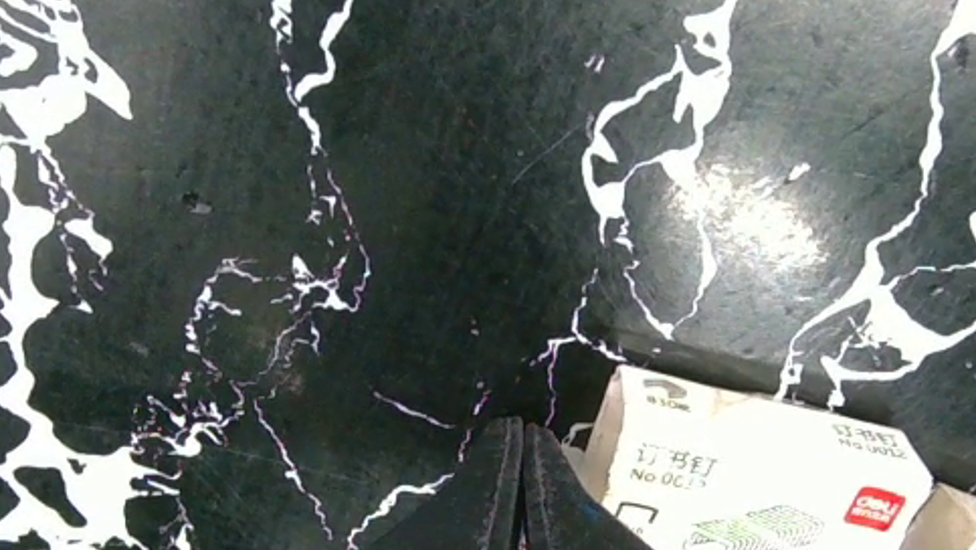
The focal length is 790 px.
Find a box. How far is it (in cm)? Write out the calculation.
Position in the image: (754, 488)
Endpoints: (588, 448), (903, 528)
Apparent size = √((903 − 588)² + (528 − 448)²) = 325 px
Actual size ≈ 5.5 cm
Depth = focal length × actual size / apparent size = 790 × 5.5 / 325 = 13.4 cm
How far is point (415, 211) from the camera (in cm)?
12.7
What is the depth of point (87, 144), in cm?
12.3
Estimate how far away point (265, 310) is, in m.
0.138
